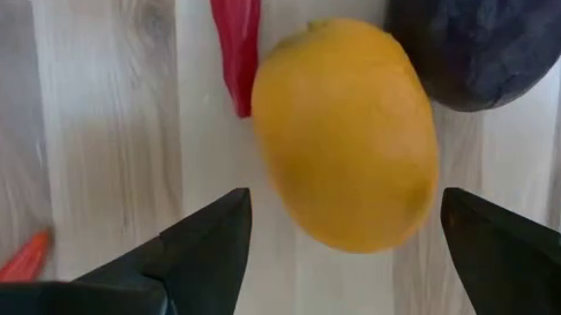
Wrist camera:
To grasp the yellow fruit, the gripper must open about 5 cm.
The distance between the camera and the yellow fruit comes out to 10 cm.
